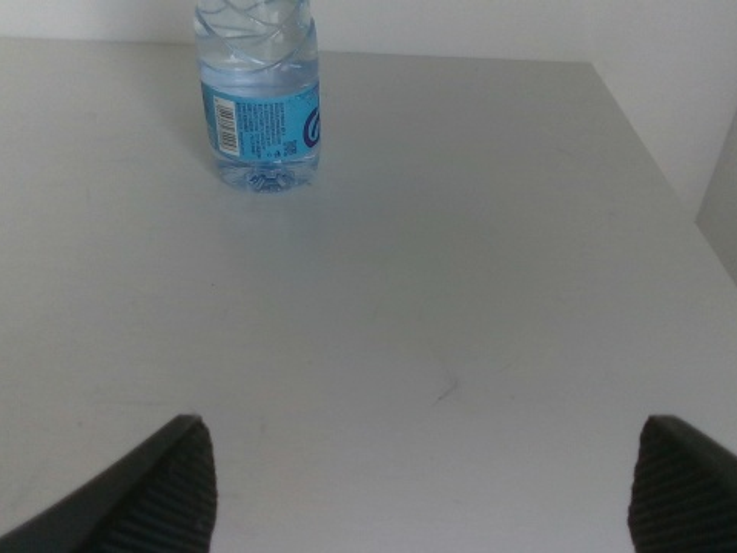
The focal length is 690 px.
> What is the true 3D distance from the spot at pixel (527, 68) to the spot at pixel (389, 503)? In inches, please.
18.4
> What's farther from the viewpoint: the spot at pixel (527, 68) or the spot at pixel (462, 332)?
spot at pixel (527, 68)
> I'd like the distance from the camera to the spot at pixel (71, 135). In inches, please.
18.5
